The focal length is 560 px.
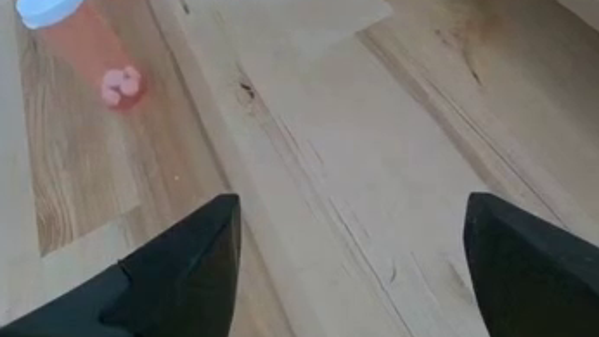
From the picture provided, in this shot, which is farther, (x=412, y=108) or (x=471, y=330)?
(x=412, y=108)

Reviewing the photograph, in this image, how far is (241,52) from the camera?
257 mm

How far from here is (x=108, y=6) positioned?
31.2 centimetres

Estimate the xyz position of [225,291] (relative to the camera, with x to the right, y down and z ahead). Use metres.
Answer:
(-0.012, 0.020, 0.094)

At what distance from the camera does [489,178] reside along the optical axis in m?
0.188

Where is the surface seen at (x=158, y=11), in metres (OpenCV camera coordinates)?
(-0.075, -0.084, 0.295)

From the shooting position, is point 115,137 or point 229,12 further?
point 229,12

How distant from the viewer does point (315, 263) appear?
18.9cm

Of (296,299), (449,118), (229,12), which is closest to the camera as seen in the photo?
(296,299)

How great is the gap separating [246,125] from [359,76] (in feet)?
0.166

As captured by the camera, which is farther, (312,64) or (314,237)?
(312,64)

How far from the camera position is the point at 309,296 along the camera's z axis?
184 millimetres

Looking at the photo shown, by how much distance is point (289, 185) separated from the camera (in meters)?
0.209

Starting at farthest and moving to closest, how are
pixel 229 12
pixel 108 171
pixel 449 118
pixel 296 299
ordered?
pixel 229 12, pixel 108 171, pixel 449 118, pixel 296 299

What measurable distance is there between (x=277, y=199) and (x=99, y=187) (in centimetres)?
8.1

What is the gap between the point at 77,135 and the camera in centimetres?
25.8

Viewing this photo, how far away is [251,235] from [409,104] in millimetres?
77

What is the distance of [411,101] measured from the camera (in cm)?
21.5

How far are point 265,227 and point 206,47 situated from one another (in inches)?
4.22

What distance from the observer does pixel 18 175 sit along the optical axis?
254 millimetres

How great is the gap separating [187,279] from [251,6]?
22.1cm

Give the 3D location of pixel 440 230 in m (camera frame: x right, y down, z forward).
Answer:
(0.045, 0.020, 0.183)

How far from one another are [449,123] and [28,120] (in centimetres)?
20.0
